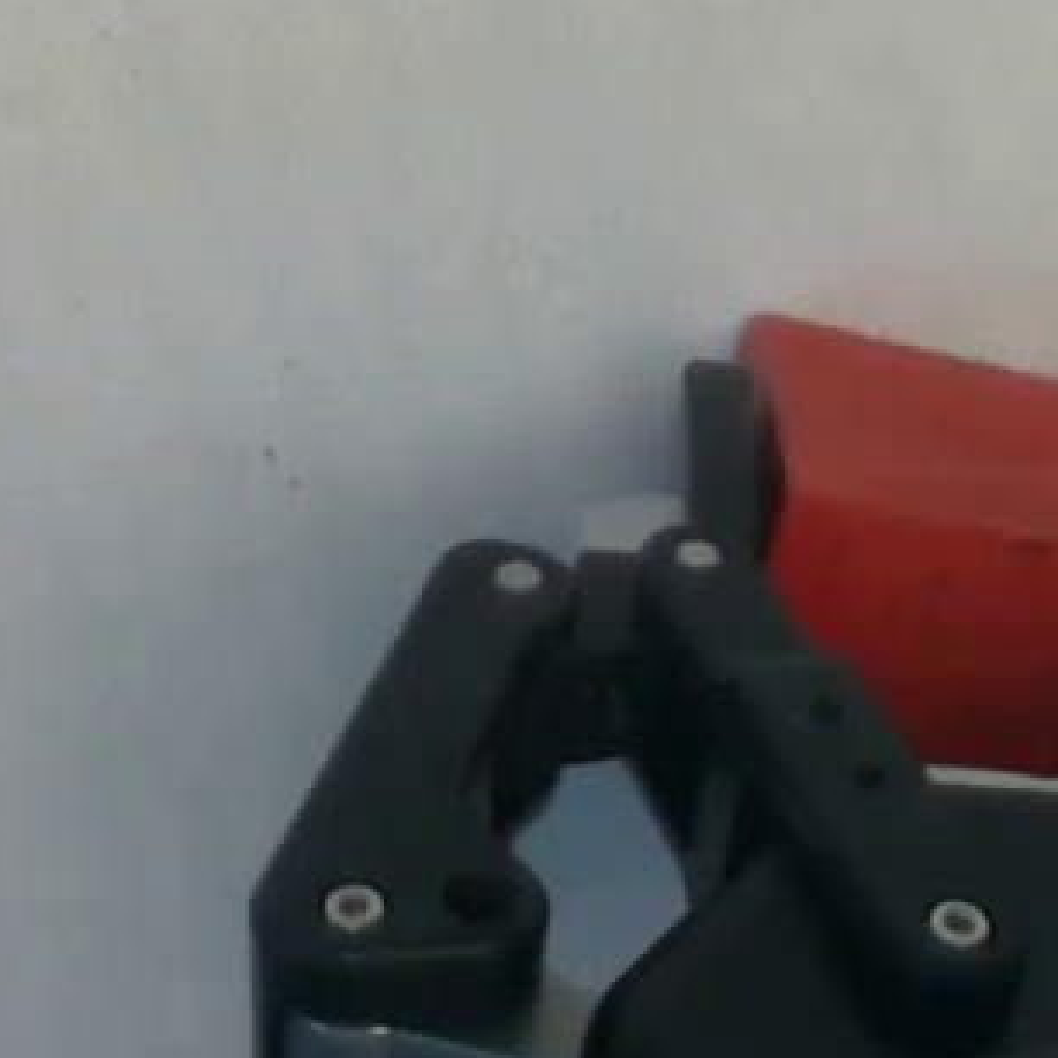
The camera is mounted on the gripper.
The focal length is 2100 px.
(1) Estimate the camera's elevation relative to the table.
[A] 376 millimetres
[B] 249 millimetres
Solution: B
